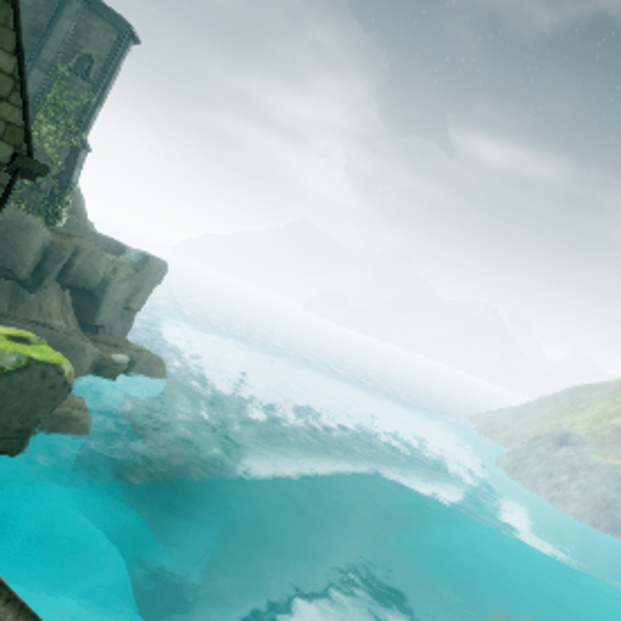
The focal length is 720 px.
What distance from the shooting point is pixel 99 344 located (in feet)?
117

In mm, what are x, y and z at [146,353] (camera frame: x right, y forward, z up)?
(-7157, 36666, -1831)

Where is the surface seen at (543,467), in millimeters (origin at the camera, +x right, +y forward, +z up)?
(15644, 46404, -10410)

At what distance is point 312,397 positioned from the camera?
268 feet

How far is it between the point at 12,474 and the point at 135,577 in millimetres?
7386

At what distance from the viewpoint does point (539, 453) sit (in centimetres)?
4831

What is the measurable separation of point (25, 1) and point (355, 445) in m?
48.5

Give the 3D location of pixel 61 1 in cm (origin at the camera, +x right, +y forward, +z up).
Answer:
(-999, 3209, 1308)

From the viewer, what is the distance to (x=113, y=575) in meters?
19.6

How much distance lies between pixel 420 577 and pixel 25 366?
24.9 metres

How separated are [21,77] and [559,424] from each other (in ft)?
206

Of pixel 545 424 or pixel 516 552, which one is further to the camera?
pixel 545 424

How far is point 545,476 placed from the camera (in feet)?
149

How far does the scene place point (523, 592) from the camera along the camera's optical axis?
35992mm

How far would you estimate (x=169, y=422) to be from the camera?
64.8m

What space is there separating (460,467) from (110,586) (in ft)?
160

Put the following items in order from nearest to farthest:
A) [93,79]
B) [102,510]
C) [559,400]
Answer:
1. [102,510]
2. [93,79]
3. [559,400]

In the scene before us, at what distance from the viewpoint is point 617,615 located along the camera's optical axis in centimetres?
3308

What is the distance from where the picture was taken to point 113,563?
793 inches

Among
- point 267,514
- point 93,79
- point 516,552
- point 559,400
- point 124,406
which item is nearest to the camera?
point 93,79

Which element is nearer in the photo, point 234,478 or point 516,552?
point 516,552

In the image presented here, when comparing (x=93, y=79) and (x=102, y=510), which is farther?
(x=93, y=79)

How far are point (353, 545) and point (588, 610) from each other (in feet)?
43.2
